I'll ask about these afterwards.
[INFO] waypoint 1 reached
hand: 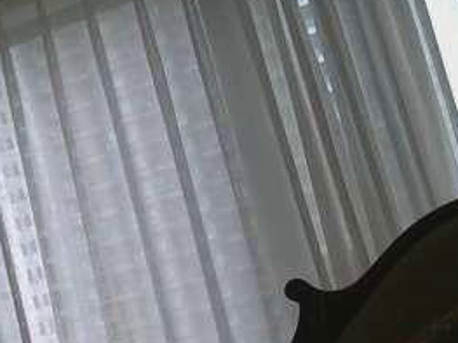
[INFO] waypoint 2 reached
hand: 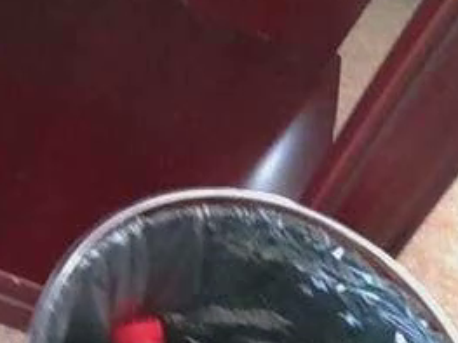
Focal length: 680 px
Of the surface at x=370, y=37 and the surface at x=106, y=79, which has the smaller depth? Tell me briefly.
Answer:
The surface at x=106, y=79 sits closer.
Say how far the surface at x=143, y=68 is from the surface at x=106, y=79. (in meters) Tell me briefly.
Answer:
Close to 0.05 meters.
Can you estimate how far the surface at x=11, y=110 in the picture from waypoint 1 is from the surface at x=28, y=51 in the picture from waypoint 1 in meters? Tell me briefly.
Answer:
About 0.24 meters apart.
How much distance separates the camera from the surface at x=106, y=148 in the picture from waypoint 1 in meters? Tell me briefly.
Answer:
That's 2.55 meters.
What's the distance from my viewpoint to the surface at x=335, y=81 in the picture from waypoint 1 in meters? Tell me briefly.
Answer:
I'd say 2.50 meters.
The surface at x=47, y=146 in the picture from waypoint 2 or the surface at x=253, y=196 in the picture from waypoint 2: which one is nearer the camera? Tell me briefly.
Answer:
The surface at x=253, y=196 in the picture from waypoint 2, it seems.
